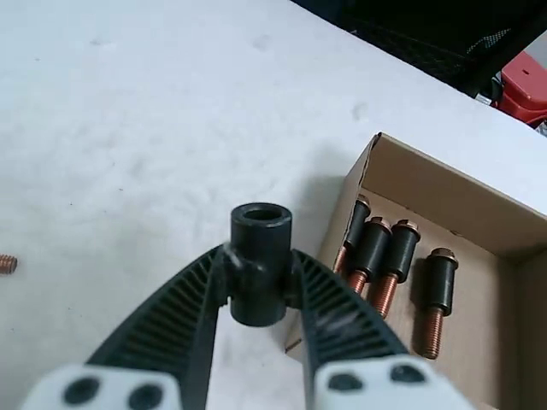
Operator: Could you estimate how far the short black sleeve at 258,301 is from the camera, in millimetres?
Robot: Roughly 128 millimetres
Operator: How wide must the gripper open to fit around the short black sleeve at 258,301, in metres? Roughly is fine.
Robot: Roughly 0.02 metres
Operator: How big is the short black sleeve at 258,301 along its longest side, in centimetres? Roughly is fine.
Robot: Roughly 4 centimetres
